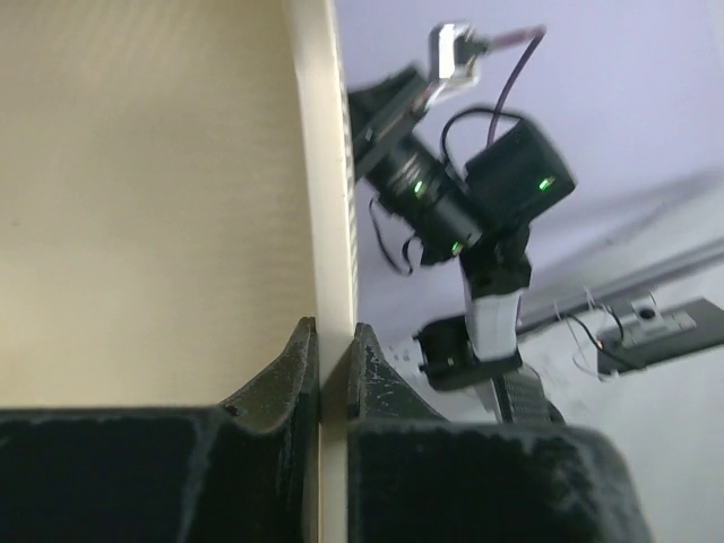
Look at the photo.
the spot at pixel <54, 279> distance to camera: 17.9 centimetres.
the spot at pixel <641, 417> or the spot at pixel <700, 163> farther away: The spot at pixel <641, 417>.
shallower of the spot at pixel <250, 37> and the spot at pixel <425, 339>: The spot at pixel <250, 37>.
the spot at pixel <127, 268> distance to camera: 17.3 centimetres.
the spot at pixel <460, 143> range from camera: 67.2 centimetres.
